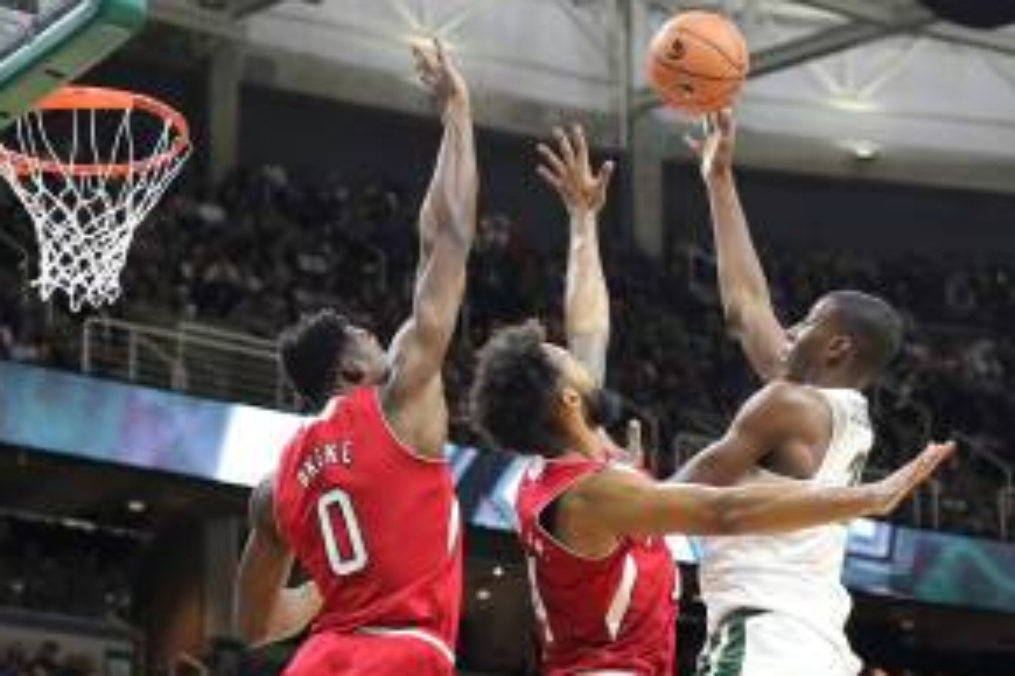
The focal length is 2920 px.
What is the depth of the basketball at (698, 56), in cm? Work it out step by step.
Endpoints: (698, 9), (698, 116)
Physical size: about 29.1 cm
Apparent size = 116 - 9 = 107 px
Distance = focal length * physical size / apparent size = 2920 * 29.1 / 107 = 794.1 cm
